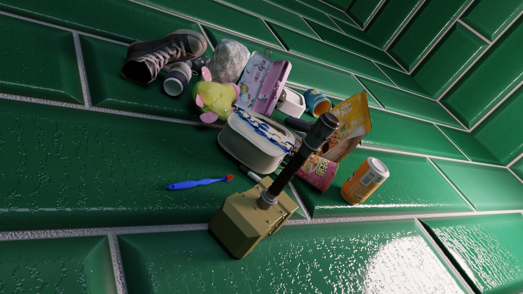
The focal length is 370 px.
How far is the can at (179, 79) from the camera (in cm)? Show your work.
Opposite edges: (185, 63), (169, 95)
True size ≈ 10.5 cm
Size in pixels = √((185 - 169)² + (95 - 63)²) = 36 px
Depth = focal length · true size / size in pixels = 370 · 10.5 / 36 = 107.9 cm
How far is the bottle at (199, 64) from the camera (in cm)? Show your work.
Opposite edges: (190, 68), (210, 60)
True size ≈ 6.9 cm
Size in pixels = √((210 - 190)² + (68 - 60)²) = 22 px
Depth = focal length · true size / size in pixels = 370 · 6.9 / 22 = 116.0 cm
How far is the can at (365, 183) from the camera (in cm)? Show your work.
Opposite edges: (383, 162), (345, 200)
True size ≈ 15.8 cm
Size in pixels = √((383 - 345)² + (200 - 162)²) = 54 px
Depth = focal length · true size / size in pixels = 370 · 15.8 / 54 = 108.3 cm
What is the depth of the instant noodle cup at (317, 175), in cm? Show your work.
Opposite edges: (305, 161), (333, 180)
True size ≈ 9.5 cm
Size in pixels = √((333 - 305)² + (180 - 161)²) = 34 px
Depth = focal length · true size / size in pixels = 370 · 9.5 / 34 = 103.4 cm
